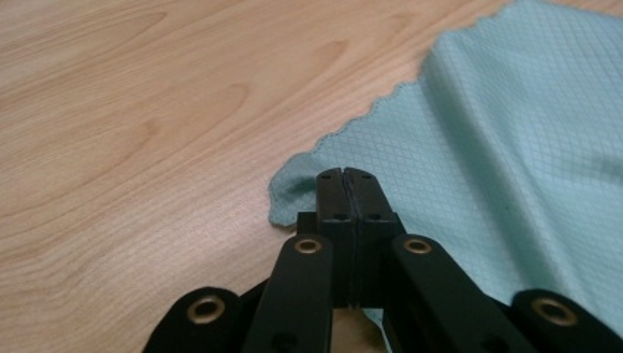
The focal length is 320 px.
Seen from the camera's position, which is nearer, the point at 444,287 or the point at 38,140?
the point at 444,287

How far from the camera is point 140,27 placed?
0.514 ft

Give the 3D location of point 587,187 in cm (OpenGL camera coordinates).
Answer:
(8.5, -0.3, -9.8)

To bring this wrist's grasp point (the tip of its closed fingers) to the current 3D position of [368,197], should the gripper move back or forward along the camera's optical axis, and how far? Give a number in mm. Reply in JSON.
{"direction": "back", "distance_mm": 28}

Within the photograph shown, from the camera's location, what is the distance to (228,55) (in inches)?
5.83

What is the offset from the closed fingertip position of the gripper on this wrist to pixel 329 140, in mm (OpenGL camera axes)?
(-3, 21, -2)

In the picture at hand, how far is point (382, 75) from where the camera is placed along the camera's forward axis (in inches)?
5.54

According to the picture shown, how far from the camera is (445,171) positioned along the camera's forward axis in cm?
10.5

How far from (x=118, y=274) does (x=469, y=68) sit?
0.146 m

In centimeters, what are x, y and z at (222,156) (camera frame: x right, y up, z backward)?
(-3.6, 0.8, -12.7)

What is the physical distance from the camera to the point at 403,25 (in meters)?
0.152

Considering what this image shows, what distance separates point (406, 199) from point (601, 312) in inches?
2.26

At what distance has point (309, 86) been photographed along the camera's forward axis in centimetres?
14.0

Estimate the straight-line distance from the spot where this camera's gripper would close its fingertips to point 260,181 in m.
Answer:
0.031

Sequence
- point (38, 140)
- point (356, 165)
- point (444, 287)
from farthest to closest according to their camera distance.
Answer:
point (38, 140) > point (356, 165) > point (444, 287)

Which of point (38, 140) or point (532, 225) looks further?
point (38, 140)

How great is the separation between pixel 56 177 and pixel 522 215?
0.543 ft

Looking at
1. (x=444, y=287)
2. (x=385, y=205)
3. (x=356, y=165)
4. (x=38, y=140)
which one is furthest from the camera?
(x=38, y=140)

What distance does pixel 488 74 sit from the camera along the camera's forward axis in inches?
4.77

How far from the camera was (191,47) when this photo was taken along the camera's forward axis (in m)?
0.150

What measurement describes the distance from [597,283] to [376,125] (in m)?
0.078

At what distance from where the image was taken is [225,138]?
0.428 ft

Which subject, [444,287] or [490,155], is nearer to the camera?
[444,287]

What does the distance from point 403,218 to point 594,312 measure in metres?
0.054

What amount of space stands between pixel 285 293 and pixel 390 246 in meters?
0.026

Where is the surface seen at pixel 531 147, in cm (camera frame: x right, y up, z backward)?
(7.2, 1.0, -10.4)

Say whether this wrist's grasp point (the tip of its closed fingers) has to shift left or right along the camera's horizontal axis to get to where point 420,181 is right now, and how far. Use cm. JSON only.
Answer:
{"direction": "right", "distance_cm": 2.6}
